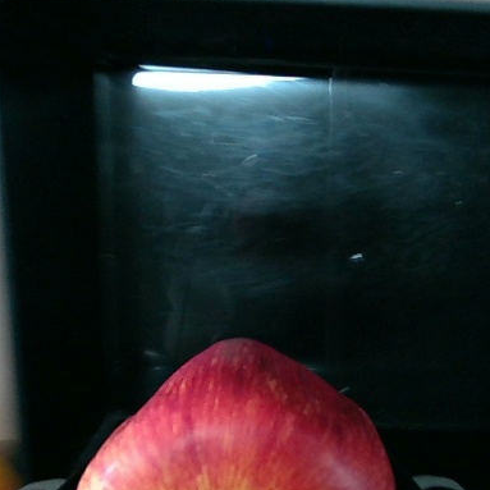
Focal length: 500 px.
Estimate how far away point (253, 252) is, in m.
0.291
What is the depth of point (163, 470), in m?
0.092
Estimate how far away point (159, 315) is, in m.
0.299
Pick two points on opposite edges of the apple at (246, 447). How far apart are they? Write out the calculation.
Real size ~ 6.0 cm
Edges: (101, 447), (384, 447)
Size in pixels = 384 - 101 = 283 px
